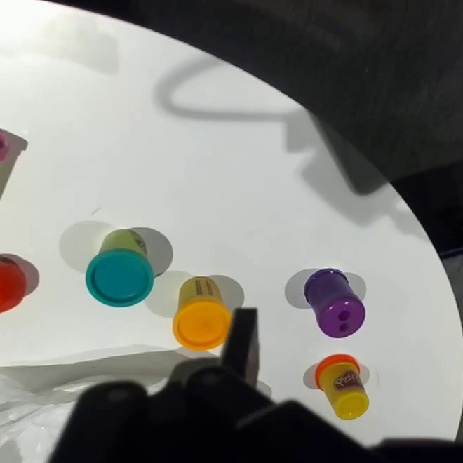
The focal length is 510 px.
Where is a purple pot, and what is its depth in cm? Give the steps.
Pixel: (330, 297)
Endpoints: (318, 270), (350, 334)
Apparent span = sqrt((350 - 318)**2 + (334 - 270)**2) = 72 px
Real span ~ 7.1 cm
Depth = focal length * real span / apparent span = 510 * 7.1 / 72 = 50.3 cm
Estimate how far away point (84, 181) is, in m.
0.414
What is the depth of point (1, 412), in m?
0.446
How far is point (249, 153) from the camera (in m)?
0.434
